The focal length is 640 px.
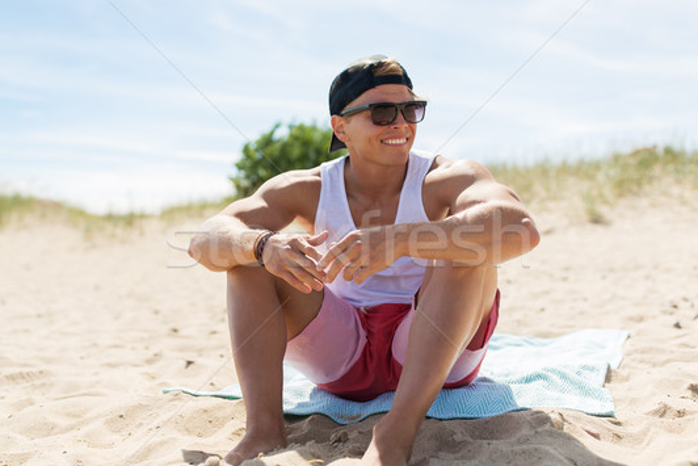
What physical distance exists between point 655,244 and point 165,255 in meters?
6.72

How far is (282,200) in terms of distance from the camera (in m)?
2.80

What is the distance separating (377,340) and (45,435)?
1.48 meters

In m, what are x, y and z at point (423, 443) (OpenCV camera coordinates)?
(0.26, 0.75, 2.28)

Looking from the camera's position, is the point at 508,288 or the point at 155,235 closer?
the point at 508,288

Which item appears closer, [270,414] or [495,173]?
[270,414]

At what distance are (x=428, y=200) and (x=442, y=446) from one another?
1.01 m

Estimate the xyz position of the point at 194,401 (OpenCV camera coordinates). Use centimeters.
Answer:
(-72, 79, 299)

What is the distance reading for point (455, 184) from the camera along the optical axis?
2.59 m

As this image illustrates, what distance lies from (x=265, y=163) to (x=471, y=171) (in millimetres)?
7143

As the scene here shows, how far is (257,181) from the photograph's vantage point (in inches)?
378

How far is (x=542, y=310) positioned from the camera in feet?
17.0

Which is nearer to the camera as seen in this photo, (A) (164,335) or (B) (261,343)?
(B) (261,343)

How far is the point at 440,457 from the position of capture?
2.10 meters

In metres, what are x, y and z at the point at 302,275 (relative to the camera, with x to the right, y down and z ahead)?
(-0.16, 0.14, 2.17)

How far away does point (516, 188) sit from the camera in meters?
9.98

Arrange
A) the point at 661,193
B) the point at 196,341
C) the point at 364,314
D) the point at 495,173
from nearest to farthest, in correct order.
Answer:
the point at 364,314 < the point at 196,341 < the point at 661,193 < the point at 495,173

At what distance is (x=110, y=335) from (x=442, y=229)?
11.8ft

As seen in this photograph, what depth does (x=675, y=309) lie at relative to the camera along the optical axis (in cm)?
451

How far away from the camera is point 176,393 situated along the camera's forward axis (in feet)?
10.3

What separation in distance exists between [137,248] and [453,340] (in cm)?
923

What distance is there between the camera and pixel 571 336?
13.4 feet

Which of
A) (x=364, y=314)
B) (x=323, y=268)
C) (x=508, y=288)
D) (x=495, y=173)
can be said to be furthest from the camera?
(x=495, y=173)
